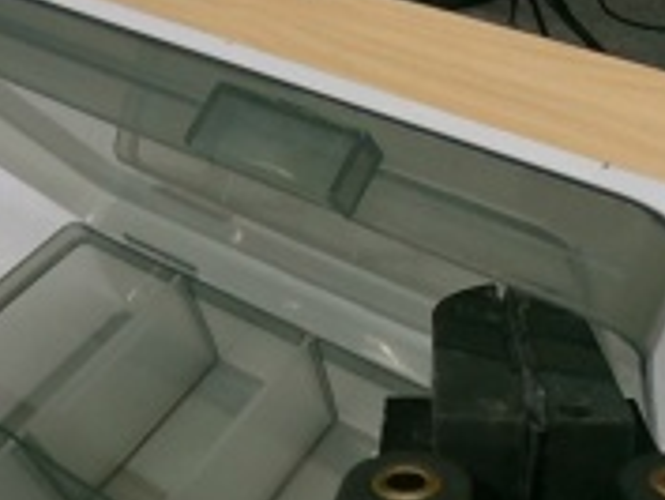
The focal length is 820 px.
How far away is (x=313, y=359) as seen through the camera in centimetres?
22.7

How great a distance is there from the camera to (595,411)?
72 mm

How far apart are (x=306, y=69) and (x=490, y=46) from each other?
9.8 centimetres

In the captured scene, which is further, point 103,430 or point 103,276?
point 103,276

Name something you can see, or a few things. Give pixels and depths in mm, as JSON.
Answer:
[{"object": "box", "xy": [13, 456], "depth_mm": 217}]

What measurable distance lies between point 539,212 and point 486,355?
0.051 feet

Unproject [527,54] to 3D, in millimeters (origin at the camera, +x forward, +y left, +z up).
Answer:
(408, -99, 98)

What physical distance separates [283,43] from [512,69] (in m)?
0.12

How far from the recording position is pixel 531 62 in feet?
1.33

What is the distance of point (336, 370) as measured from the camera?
228mm

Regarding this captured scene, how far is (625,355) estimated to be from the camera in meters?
0.08

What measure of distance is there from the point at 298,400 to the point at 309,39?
26.6cm

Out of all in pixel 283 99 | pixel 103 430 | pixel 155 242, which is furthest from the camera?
pixel 155 242

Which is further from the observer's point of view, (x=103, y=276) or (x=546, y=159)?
(x=546, y=159)

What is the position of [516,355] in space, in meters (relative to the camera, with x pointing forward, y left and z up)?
(0.083, -0.019, -0.011)

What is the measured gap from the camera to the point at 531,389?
7.7 centimetres

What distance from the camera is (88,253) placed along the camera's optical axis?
27.3 centimetres

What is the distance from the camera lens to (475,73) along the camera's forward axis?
404mm
